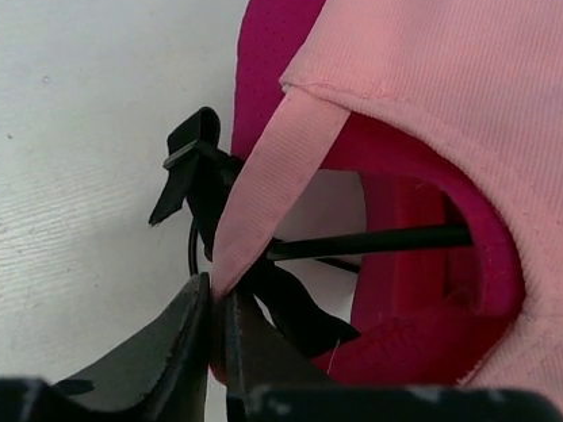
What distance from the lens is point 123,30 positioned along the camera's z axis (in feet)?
1.037

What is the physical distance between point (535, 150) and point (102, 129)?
0.255 meters

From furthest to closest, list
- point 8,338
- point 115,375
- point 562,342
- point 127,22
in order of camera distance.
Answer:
point 127,22, point 8,338, point 562,342, point 115,375

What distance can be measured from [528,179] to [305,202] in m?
0.238

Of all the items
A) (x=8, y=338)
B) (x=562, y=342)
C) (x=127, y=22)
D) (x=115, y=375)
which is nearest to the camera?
(x=115, y=375)

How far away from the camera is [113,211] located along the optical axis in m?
0.309

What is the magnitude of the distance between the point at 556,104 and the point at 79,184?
10.14 inches

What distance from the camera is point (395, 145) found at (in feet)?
0.411

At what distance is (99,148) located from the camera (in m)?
0.308

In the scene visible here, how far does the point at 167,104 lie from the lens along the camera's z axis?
322 mm

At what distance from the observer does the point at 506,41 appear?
4.83 inches

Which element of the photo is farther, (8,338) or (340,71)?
(8,338)

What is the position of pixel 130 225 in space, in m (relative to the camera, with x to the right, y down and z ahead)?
(-0.090, 0.008, 0.312)

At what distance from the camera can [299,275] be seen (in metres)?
0.346

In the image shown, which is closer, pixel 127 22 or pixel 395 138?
pixel 395 138

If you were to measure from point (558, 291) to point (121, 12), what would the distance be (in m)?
0.290

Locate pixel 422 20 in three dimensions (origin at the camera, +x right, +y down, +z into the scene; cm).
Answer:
(3.3, -4.4, 12.8)

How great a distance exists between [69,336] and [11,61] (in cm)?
16.2

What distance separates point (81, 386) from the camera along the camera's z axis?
0.071 m

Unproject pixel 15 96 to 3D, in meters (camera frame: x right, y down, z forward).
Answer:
(-0.152, -0.066, 0.294)

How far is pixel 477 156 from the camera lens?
0.376ft

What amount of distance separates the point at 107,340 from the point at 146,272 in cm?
4.6
